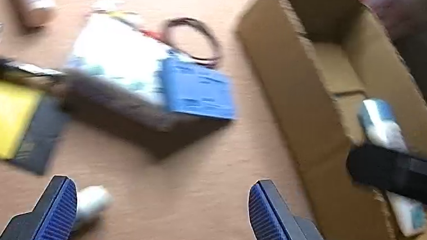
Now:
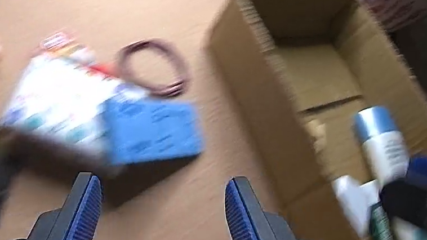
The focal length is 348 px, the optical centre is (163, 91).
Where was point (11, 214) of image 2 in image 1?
[62, 160]
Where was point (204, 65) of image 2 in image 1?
[234, 46]
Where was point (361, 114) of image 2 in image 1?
[366, 105]
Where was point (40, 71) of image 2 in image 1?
[99, 28]
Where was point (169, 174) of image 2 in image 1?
[208, 133]
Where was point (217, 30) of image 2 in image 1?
[248, 16]
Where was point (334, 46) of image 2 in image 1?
[341, 45]
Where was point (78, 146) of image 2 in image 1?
[136, 96]
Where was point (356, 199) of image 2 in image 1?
hidden
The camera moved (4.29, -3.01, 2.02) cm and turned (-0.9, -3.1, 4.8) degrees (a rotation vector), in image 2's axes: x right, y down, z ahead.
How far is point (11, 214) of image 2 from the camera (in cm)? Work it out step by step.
Match in image 1: (62, 160)
Lens distortion: too large to triangulate
Estimated depth: about 17.8 cm
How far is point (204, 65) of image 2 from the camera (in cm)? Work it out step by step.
Match in image 1: (234, 46)
Lens distortion: small
Corrected for the turn = (234, 46) rotated by (0.9, 3.1, -4.8) degrees = (250, 33)
Parallax in x = 250 - 204 = 46 px
Pixels from centre = 250 - 163 = 87 px
Depth = (focal length * move right - pixels from centre * move ahead) / parallax = (348 * 4.29 - 87 * 2.02) / 46 = (1492.92 - 175.74) / 46 = 1317.18 / 46 = 28.6 cm
